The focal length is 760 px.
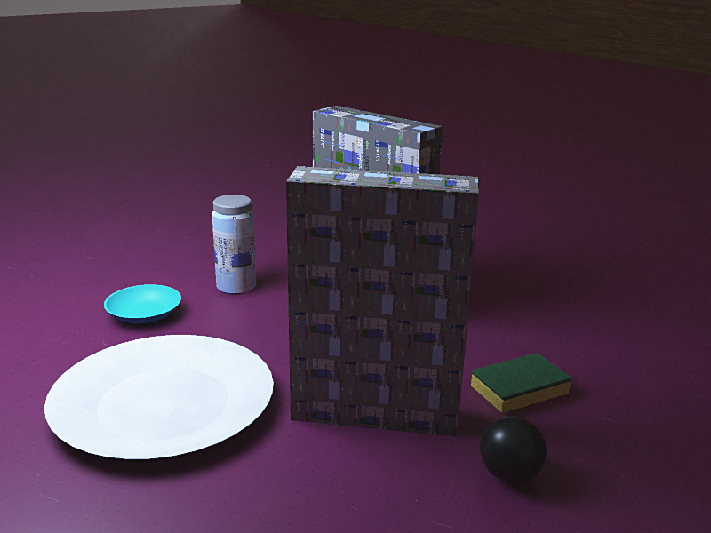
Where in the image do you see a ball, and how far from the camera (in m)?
(513, 449), 0.770 m

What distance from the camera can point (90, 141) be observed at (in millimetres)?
2037

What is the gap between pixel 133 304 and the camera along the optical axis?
1158 mm

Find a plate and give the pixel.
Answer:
[158, 396]

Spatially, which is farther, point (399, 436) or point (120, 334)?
point (120, 334)

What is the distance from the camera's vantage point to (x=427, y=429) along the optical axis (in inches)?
34.61

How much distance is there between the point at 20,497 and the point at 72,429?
0.097 meters

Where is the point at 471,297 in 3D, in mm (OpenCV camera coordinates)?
(186, 49, 1215)

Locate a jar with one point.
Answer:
(234, 244)

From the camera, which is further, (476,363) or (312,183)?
(476,363)

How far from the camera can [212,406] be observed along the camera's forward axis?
91.7 centimetres

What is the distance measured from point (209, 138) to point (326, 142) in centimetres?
106.4

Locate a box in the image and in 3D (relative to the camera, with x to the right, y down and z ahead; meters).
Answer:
(379, 297), at (0.025, 0.033, 0.819)

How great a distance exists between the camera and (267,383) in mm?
935

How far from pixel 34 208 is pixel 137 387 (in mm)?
764

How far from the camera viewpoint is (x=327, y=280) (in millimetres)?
820

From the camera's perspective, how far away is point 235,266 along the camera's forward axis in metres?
1.179

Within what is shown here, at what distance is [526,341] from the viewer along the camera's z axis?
3.564 feet

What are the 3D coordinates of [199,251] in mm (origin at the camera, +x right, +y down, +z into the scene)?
(-280, -26, 1363)

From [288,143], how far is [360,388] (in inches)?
51.01

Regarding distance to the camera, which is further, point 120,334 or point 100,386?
point 120,334
